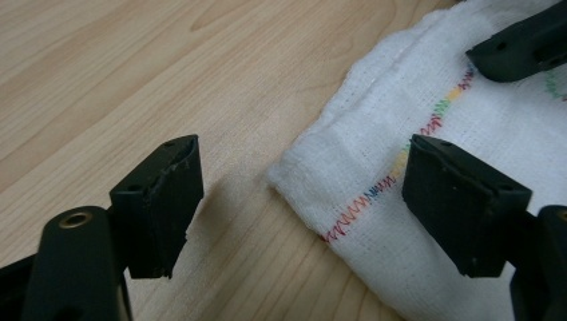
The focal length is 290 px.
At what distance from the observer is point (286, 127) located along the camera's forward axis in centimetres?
12.0

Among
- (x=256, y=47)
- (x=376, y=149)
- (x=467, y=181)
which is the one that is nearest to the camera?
(x=467, y=181)

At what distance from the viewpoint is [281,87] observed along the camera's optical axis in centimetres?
12.8

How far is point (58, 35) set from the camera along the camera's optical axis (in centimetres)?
14.0

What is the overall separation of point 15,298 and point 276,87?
0.345ft

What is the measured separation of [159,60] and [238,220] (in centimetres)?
8.4

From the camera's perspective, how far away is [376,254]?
0.086 metres

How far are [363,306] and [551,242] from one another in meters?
0.057

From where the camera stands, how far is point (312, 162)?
92 mm

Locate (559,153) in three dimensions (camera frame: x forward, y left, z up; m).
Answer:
(0.101, -0.096, 0.003)

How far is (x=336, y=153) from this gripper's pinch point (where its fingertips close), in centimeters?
1.9

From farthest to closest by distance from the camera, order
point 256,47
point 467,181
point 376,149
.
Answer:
point 256,47 → point 376,149 → point 467,181

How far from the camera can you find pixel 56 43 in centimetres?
13.8

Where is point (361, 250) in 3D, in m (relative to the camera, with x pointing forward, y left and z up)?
(0.087, -0.023, -0.027)

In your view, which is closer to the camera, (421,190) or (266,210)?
(421,190)

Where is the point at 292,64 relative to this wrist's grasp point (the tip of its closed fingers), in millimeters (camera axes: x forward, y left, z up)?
(21, 6, 46)

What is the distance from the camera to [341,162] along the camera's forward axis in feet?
0.308

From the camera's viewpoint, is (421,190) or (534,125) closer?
(421,190)

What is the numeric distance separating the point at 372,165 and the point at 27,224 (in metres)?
0.125

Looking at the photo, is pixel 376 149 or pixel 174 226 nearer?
pixel 174 226

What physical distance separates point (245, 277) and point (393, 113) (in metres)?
0.078

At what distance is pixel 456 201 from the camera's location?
2.77 inches

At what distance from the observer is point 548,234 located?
56mm

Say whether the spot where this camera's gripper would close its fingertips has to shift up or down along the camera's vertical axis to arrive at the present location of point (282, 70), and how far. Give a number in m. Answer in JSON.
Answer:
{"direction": "up", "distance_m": 0.043}

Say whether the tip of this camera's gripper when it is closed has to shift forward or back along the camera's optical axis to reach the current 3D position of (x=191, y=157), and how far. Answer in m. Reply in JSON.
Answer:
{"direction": "back", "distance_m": 0.025}

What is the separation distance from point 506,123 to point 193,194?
0.364ft

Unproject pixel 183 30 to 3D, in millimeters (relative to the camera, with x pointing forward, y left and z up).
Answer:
(141, 49, 64)
